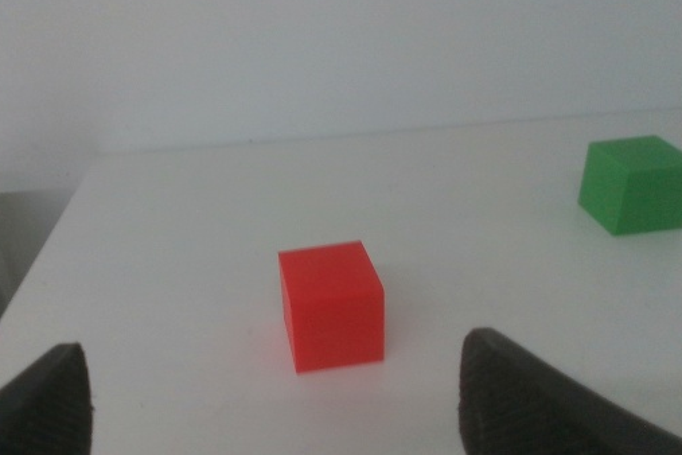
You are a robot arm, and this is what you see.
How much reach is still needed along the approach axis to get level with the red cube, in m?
Around 0.185 m
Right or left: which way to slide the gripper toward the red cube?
Right
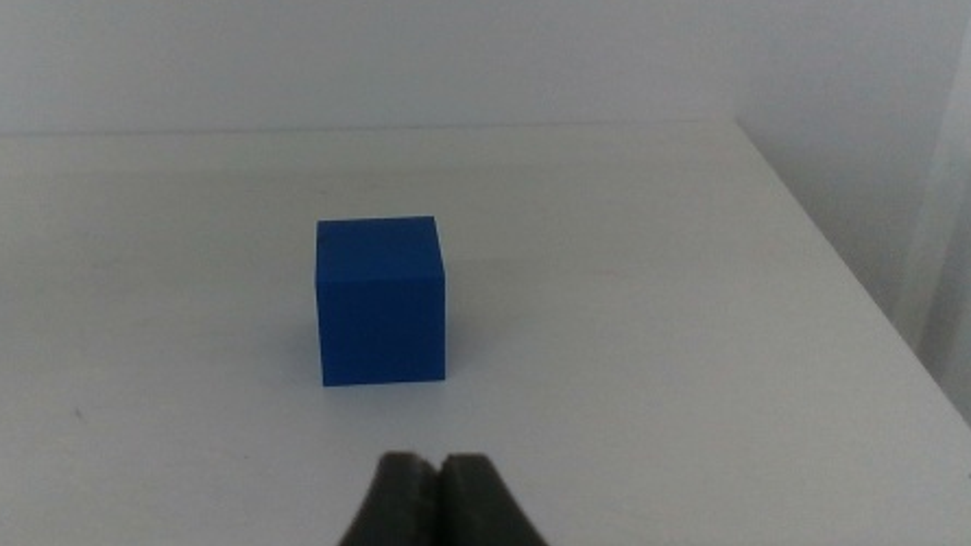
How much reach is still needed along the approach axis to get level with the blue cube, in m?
Around 0.254 m
